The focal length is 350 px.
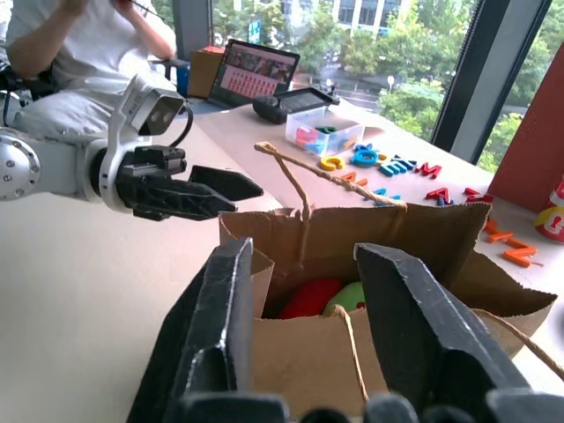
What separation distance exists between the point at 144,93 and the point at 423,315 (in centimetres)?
28.0

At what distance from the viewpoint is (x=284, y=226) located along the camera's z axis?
11.00 inches

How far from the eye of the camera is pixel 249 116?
845mm

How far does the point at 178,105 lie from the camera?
1.017 feet

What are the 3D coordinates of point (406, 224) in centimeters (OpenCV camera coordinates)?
(10.9, 1.0, 29.2)

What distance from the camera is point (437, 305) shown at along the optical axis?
0.068 metres

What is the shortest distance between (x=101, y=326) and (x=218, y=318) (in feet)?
1.087

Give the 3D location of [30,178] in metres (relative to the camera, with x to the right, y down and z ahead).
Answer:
(-0.208, -0.028, 0.290)

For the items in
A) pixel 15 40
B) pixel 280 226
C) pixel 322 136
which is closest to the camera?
pixel 280 226

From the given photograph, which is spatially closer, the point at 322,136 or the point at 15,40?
the point at 322,136

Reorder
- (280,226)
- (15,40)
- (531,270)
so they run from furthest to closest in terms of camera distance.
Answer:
(15,40)
(531,270)
(280,226)

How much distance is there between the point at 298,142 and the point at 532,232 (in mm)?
432

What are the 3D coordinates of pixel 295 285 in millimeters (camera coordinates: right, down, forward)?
(17, 67, 317)

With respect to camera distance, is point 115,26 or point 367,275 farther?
point 115,26

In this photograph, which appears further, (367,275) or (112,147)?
(112,147)

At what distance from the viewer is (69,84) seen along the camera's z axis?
3.452 ft

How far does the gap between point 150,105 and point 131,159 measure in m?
0.050

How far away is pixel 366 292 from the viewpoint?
9.8cm

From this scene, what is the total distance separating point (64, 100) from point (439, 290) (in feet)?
3.819

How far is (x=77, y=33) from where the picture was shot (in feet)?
3.290

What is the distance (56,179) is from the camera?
1.008 feet

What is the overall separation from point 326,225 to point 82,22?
1087 mm

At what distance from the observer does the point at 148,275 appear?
39.6cm
